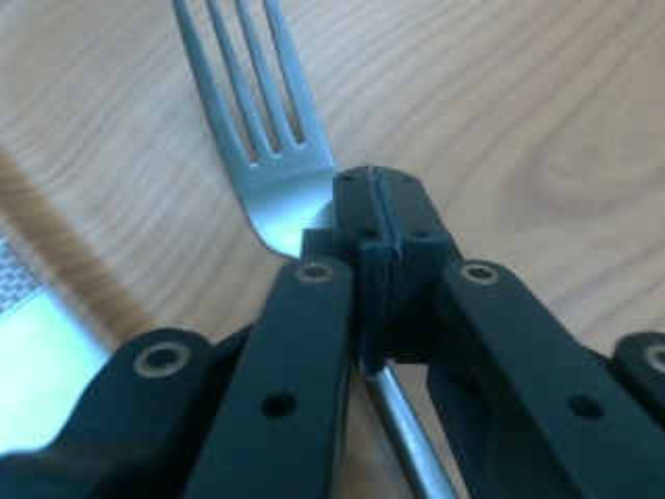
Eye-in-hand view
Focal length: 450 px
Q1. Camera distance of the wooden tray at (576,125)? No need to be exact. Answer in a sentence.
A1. The depth is 12 centimetres.

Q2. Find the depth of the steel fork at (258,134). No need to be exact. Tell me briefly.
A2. 10 centimetres or so.

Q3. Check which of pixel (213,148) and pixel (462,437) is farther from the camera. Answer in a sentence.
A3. Pixel (213,148), it's more distant.

